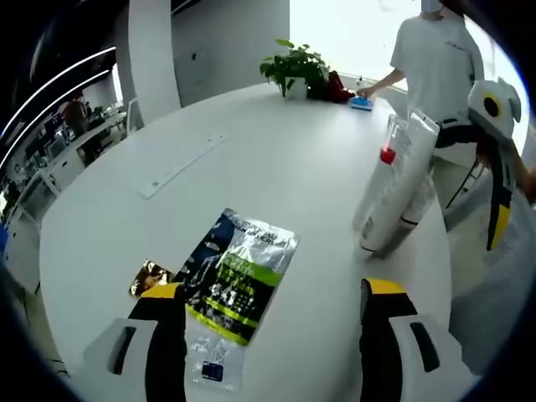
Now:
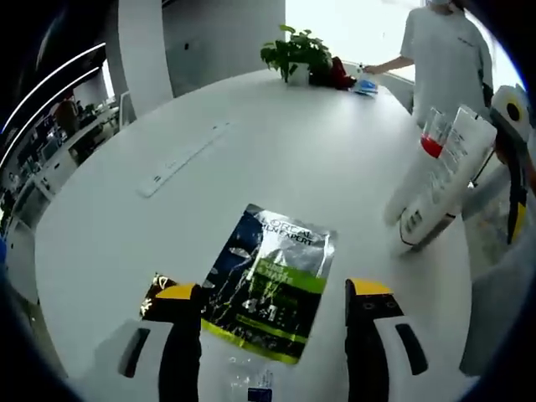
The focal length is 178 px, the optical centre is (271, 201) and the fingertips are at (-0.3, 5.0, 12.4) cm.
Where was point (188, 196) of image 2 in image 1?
[179, 199]
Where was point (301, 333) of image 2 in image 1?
[254, 318]
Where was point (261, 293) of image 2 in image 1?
[225, 281]
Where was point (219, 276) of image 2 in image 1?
[194, 264]
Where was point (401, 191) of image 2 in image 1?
[364, 198]
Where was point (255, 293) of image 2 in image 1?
[221, 280]
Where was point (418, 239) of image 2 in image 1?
[377, 245]
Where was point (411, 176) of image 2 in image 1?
[371, 183]
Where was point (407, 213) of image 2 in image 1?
[365, 218]
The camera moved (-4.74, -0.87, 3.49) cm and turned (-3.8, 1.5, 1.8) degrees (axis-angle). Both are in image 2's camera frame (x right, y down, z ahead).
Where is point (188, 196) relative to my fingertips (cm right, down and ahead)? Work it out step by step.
Same point in image 1: (179, 199)
Lens distortion: too large to triangulate
Estimated depth ≈ 25.2 cm
Right of the camera ≈ -12.9 cm
Down from the camera ≈ -0.7 cm
Offset = (right, down, depth) − fingertips = (-12.9, -0.7, 25.2) − (-0.3, 5.0, 12.4) = (-12.6, -5.7, 12.8) cm
Between the fingers? no
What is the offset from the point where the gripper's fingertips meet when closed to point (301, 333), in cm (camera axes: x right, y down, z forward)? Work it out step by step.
Same point in image 1: (254, 318)
Lens distortion: too large to triangulate
Estimated depth ≈ 13.2 cm
Right of the camera ≈ 2.8 cm
Down from the camera ≈ 12.6 cm
Offset = (right, down, depth) − fingertips = (2.8, 12.6, 13.2) − (-0.3, 5.0, 12.4) = (3.1, 7.6, 0.8) cm
Between the fingers? no
